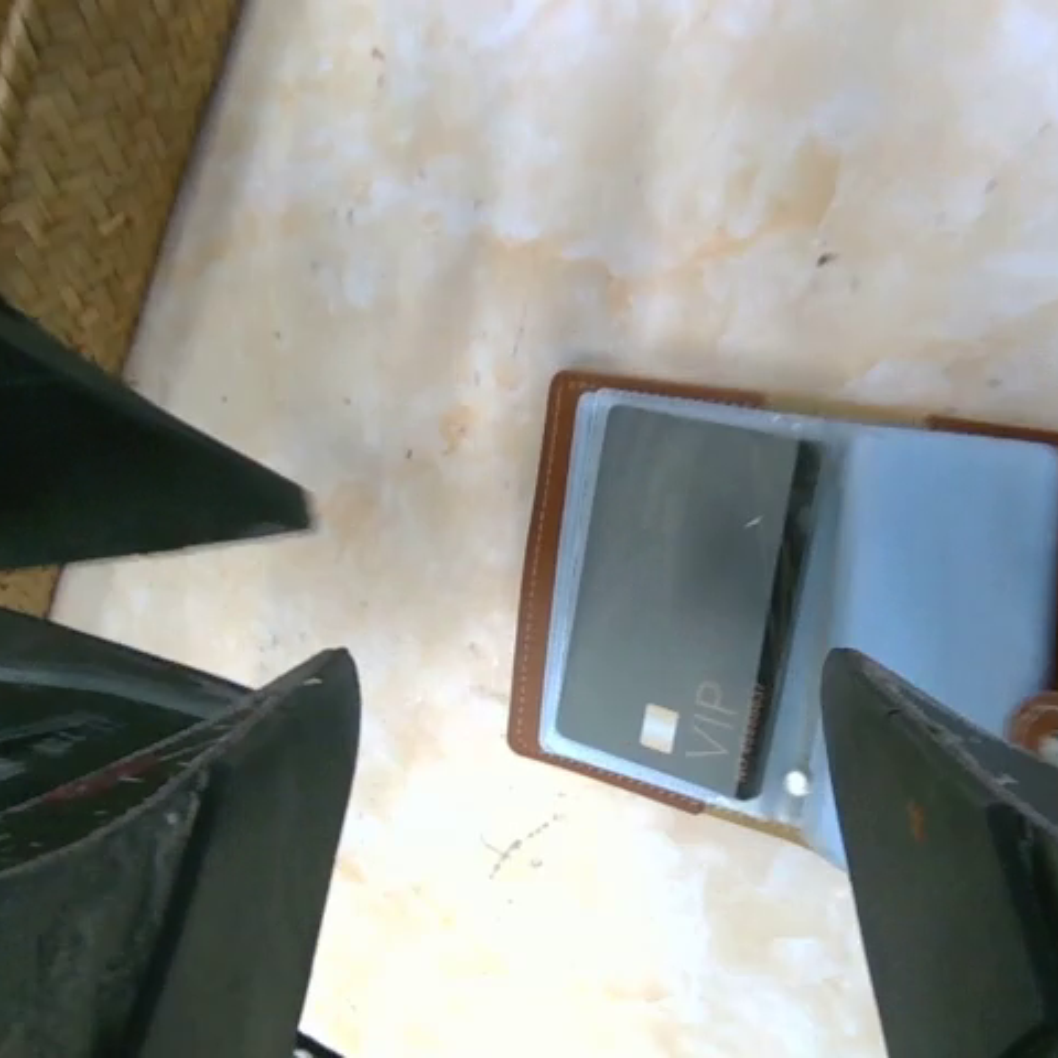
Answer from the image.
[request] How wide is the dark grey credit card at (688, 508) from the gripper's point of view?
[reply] 48 mm
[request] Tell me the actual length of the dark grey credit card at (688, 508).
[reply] 85 mm
